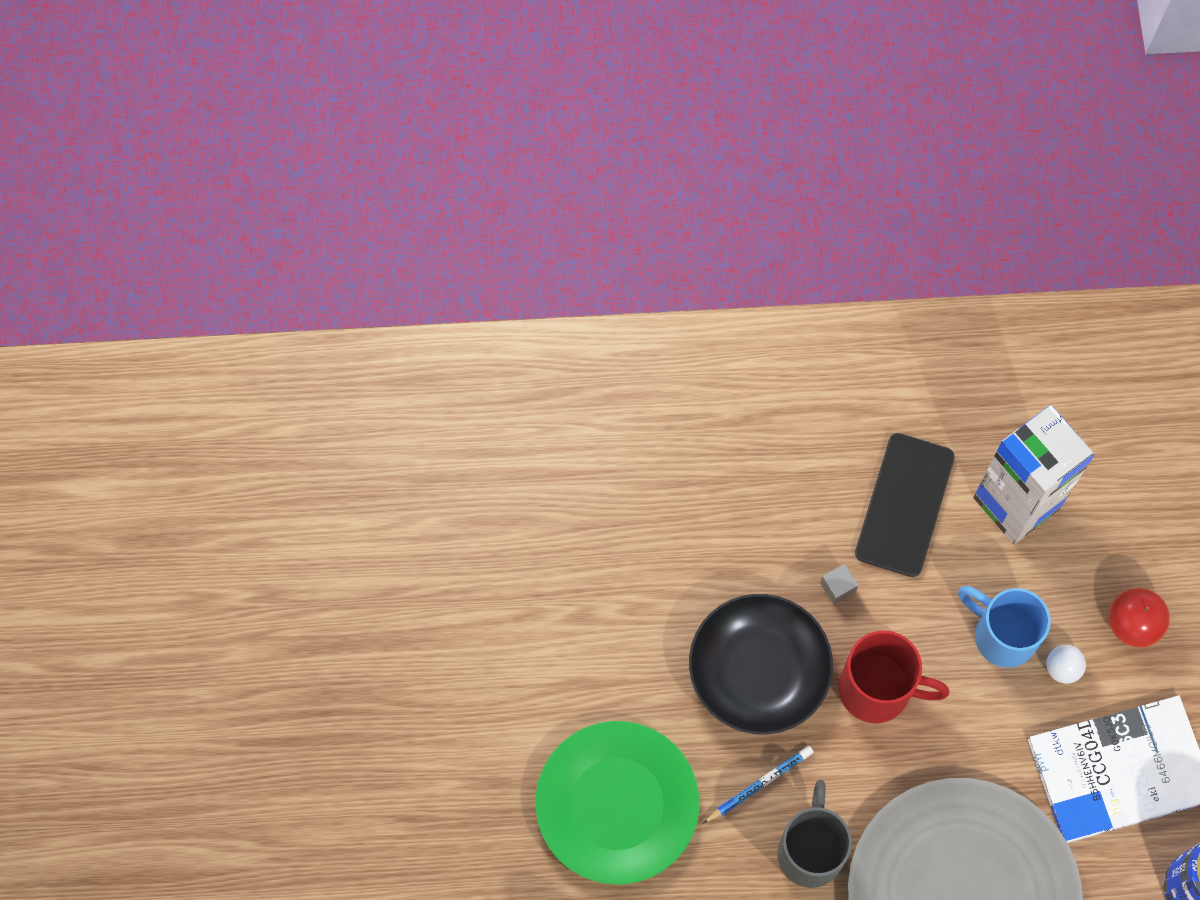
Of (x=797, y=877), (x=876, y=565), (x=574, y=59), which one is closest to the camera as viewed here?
(x=797, y=877)

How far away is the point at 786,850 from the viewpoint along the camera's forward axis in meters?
2.304

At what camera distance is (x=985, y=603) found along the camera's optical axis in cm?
241.2

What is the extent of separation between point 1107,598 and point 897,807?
13.66 inches

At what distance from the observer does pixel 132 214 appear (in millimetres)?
3434

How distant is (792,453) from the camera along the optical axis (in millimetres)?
2542

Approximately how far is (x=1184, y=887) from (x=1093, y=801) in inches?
5.72

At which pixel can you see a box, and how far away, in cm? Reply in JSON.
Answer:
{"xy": [1032, 474], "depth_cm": 232.4}

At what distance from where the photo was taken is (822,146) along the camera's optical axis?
3.469 meters

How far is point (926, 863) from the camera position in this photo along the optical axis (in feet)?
7.813

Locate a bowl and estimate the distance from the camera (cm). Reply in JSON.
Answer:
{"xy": [761, 664], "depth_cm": 245.5}

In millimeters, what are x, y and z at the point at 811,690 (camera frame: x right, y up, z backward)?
(234, -266, -2434)

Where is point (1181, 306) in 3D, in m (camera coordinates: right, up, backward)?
(0.688, 0.170, -2.601)

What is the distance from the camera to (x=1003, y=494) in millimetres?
2431

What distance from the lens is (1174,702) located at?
2.429 meters

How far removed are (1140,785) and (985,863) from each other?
0.191m

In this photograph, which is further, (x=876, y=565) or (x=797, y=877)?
(x=876, y=565)

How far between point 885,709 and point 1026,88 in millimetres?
1466

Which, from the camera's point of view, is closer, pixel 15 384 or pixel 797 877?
pixel 797 877
